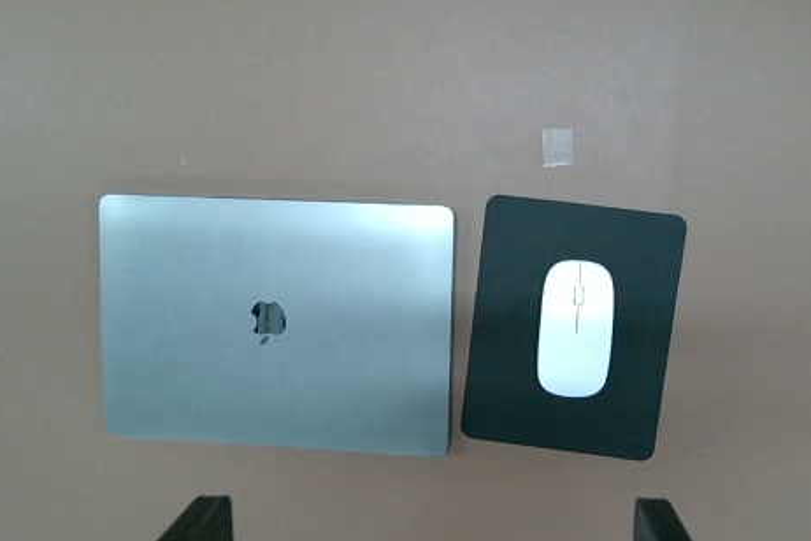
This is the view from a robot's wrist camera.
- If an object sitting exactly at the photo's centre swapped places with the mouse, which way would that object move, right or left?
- right
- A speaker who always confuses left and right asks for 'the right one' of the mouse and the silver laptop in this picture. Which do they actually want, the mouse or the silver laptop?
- the silver laptop
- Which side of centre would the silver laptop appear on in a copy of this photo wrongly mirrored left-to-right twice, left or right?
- left
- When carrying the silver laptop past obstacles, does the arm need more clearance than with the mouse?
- yes
